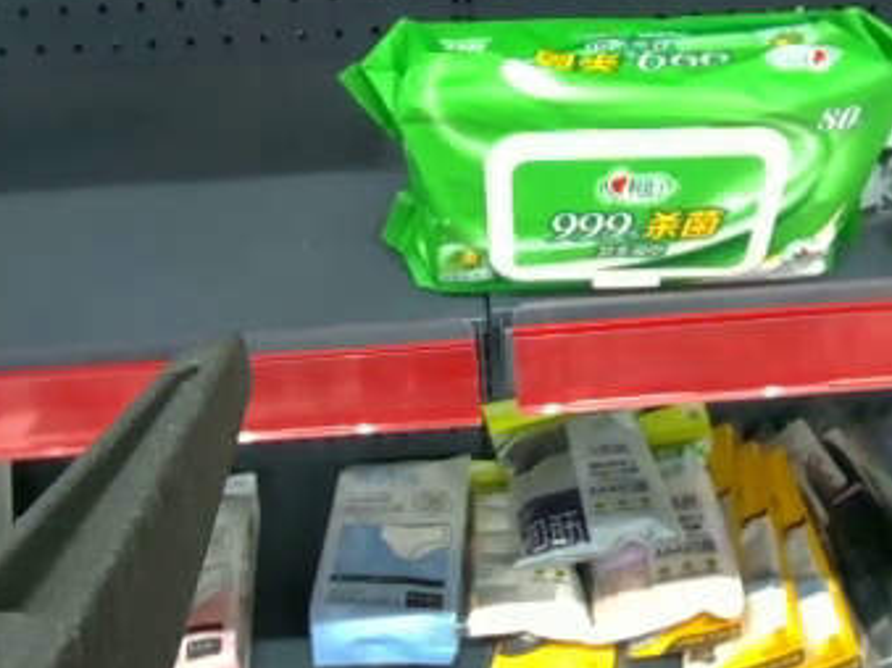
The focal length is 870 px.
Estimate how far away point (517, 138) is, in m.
0.28
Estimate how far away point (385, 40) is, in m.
0.30
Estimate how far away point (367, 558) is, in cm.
69.5
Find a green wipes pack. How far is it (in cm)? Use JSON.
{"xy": [645, 151], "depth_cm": 27.3}
